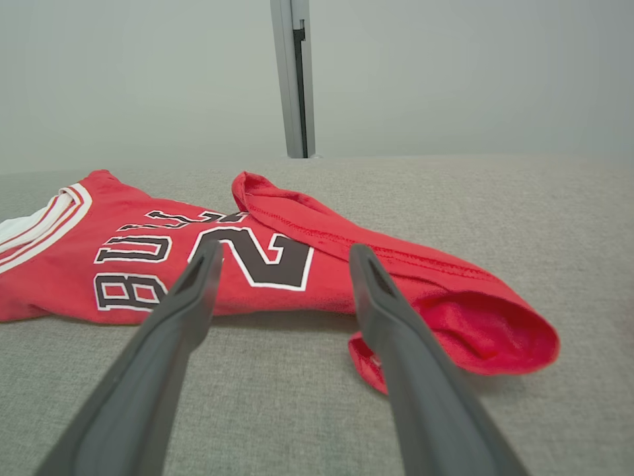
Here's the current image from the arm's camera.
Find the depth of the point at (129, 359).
6.3 centimetres

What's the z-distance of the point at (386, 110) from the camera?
66.5 centimetres

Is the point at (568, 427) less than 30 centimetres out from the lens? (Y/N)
Y

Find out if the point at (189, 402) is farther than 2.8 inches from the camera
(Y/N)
Y

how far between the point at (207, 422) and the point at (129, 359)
11.9 centimetres

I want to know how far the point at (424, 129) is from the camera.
68.1 centimetres

